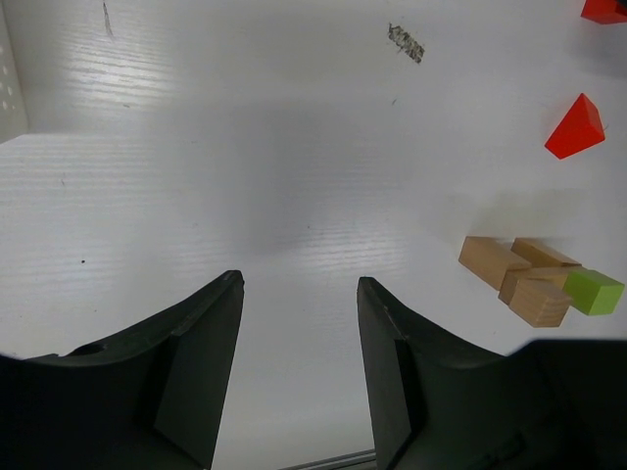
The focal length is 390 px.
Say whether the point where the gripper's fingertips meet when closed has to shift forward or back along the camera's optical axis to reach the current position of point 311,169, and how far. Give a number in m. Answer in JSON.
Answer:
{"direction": "forward", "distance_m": 0.113}

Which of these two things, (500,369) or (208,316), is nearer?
(500,369)

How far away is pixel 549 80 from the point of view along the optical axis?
0.288 m

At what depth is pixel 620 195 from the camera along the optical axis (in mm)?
361

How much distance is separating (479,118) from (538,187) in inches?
3.68

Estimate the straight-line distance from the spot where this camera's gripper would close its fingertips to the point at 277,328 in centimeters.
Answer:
16.9

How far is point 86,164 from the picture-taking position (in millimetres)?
221

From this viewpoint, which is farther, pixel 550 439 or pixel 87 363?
pixel 87 363

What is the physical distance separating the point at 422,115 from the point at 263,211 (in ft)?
0.429

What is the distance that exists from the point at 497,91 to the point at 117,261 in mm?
291

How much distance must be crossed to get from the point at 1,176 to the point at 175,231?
97 millimetres

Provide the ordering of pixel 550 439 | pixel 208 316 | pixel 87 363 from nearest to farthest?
pixel 550 439, pixel 87 363, pixel 208 316

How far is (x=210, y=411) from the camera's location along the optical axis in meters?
0.108

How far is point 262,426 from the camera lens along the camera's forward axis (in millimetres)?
346

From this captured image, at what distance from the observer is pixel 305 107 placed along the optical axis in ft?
0.801

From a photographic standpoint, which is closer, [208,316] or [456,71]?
[208,316]

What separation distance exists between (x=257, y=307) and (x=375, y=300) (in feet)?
0.640

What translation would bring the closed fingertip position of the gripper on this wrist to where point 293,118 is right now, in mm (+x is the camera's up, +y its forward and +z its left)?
(93, 96, 7)

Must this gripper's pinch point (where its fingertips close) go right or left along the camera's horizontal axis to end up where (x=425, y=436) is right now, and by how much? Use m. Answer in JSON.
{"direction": "right", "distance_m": 0.025}

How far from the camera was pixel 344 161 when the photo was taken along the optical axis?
26.7cm

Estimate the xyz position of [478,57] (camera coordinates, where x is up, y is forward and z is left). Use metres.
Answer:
(0.126, 0.265, -0.115)

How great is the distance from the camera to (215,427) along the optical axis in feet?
0.377

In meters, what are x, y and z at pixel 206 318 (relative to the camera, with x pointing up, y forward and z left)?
(-0.021, 0.103, 0.029)

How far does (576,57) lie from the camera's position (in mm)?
287

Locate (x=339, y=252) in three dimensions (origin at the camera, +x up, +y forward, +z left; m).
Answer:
(-0.010, 0.295, -0.020)

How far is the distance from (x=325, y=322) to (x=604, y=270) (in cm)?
30.9

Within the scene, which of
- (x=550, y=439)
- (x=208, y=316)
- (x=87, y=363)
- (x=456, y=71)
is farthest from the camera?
(x=456, y=71)
